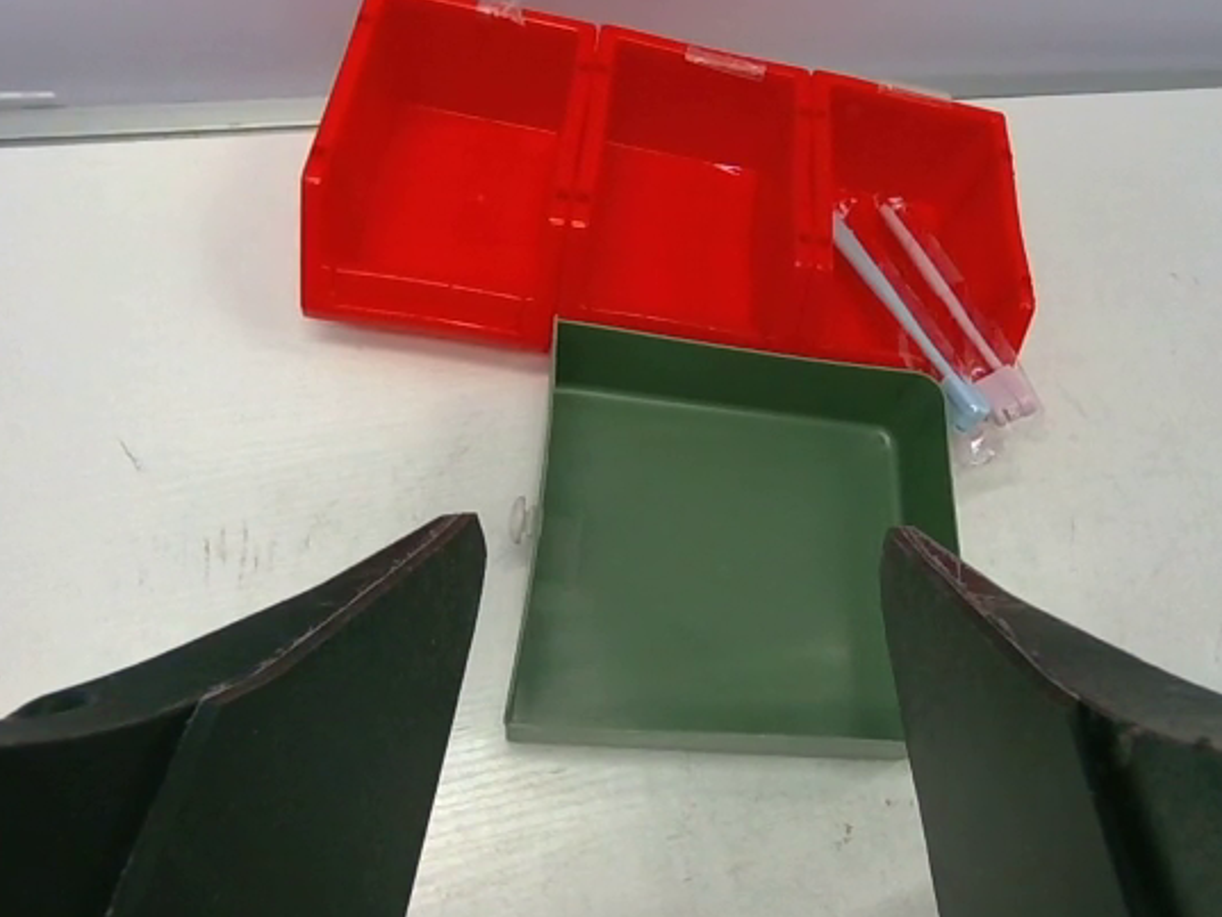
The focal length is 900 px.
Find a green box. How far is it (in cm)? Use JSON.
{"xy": [713, 567], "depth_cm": 44.6}
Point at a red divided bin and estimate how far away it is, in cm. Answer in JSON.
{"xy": [451, 135], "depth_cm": 51.5}
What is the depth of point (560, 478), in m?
0.448
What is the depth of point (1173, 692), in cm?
7.9
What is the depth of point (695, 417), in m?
0.480
